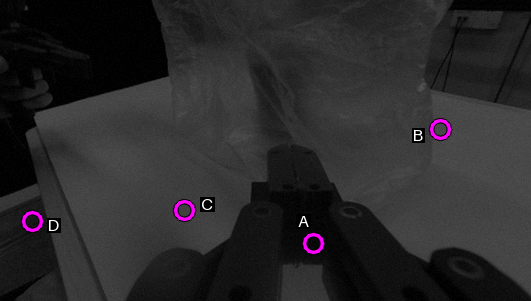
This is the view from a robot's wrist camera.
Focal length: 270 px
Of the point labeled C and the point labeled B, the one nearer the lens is the point labeled C.
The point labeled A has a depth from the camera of 8.2 centimetres.
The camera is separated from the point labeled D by 122.3 centimetres.
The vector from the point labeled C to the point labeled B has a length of 32.8 centimetres.
